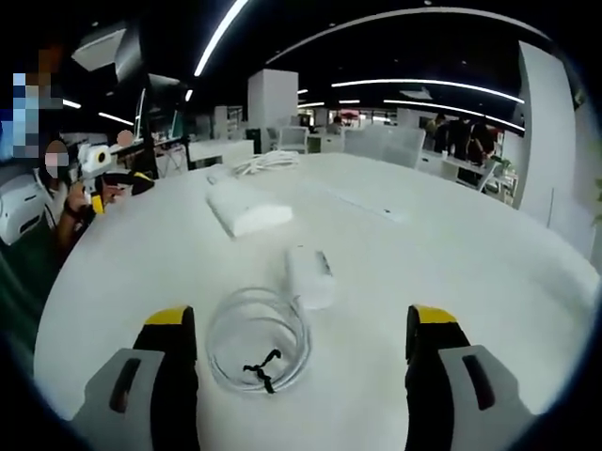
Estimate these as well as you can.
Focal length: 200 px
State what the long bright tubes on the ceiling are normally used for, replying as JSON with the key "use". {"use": "lighting the room"}
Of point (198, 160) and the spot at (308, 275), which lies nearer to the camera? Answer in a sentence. It looks like the spot at (308, 275) is nearer.
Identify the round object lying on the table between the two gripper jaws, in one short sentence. It is a coil of pale cable held with a black tie.
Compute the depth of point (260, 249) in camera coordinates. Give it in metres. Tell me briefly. 0.245 m from the camera.
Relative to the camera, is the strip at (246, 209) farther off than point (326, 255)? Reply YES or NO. YES
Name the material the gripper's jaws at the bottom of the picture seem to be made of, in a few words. Plastic, by the look of it
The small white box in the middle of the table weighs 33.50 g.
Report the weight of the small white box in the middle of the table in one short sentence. The small white box weighs 33.50 g.
